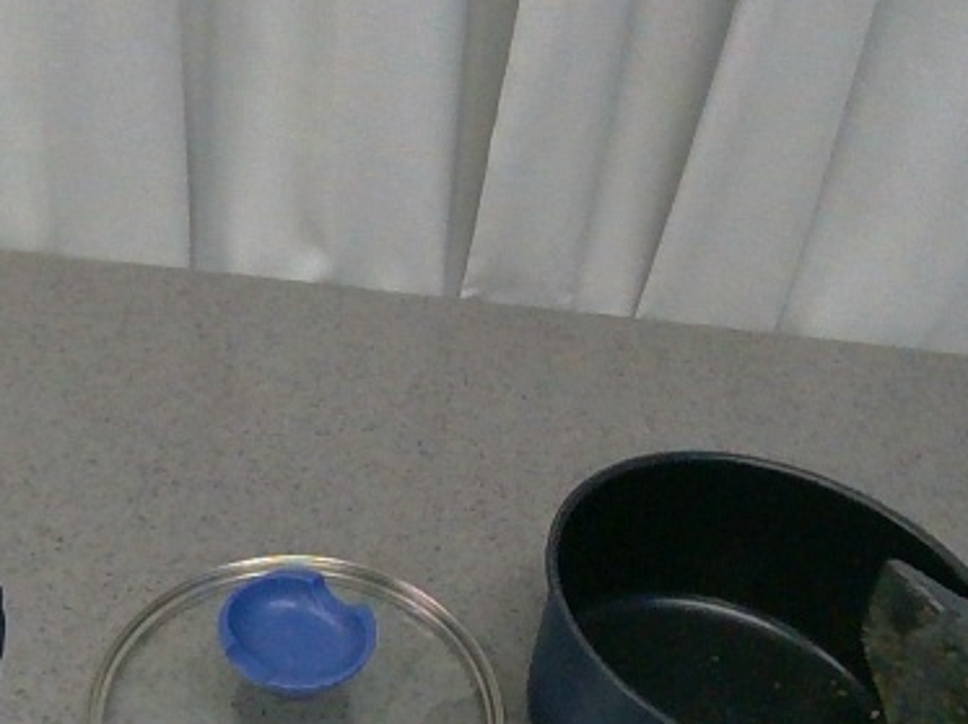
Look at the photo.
The side of the gripper that the dark navy round saucepan is on is the right.
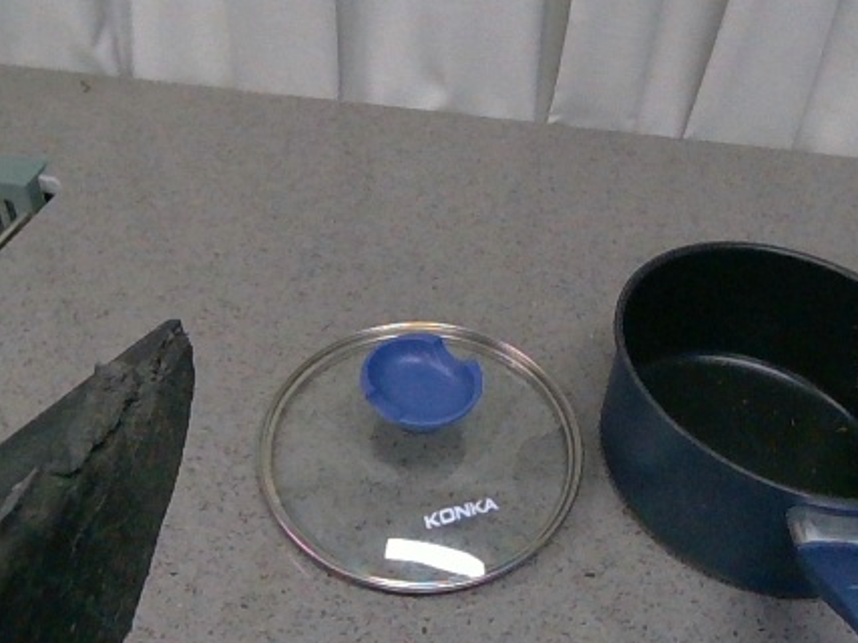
The side of the gripper that the dark navy round saucepan is on is the right.
